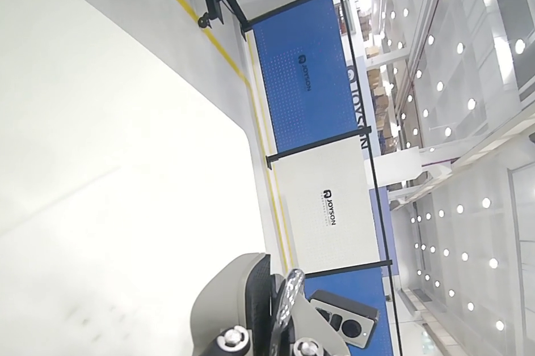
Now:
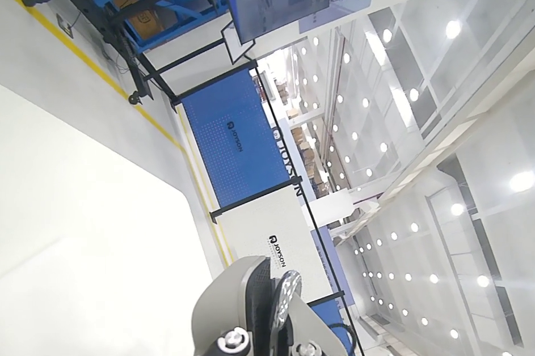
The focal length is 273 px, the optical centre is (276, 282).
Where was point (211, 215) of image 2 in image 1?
[267, 159]
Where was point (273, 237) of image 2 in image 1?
[327, 192]
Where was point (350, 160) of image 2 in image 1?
[429, 115]
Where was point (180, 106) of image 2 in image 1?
[250, 33]
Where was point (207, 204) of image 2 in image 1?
[265, 147]
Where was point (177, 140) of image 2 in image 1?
[243, 72]
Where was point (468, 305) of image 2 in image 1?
[524, 298]
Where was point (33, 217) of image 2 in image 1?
[91, 140]
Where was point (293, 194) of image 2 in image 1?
[357, 146]
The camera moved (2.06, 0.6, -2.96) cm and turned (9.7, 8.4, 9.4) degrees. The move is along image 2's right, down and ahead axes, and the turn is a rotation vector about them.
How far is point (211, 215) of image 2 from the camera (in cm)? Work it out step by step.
Same point in image 1: (267, 159)
Lens distortion: small
Corrected for the turn = (267, 159) rotated by (-9.7, -8.4, -9.4) degrees = (213, 215)
Shift in x = 213 - 211 = 2 px, too small to triangulate
Depth ~ 302.8 cm
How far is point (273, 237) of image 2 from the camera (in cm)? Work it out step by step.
Same point in image 1: (327, 192)
Lens distortion: small
Corrected for the turn = (327, 192) rotated by (-9.7, -8.4, -9.4) degrees = (274, 238)
Shift in x = 274 - 273 = 1 px, too small to triangulate
Depth ~ 305.5 cm
